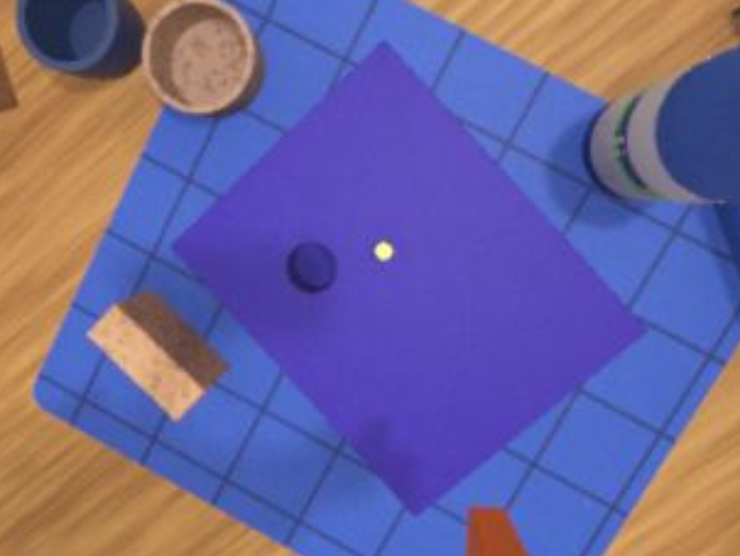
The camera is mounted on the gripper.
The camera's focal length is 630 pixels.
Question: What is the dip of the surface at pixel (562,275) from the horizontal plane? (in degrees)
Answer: 0

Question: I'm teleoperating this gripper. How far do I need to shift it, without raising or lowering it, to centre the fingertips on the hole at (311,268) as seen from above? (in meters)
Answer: 0.040

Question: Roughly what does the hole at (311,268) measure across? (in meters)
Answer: 0.020

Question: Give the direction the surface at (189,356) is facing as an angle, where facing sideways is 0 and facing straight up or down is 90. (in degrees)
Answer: 1

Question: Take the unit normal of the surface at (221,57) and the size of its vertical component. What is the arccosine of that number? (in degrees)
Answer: 0

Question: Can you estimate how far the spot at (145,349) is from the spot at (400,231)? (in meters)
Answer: 0.129

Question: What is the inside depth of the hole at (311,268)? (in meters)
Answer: 0.019

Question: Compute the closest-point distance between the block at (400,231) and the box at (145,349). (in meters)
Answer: 0.042

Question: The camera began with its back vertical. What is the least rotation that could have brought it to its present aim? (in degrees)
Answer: 82

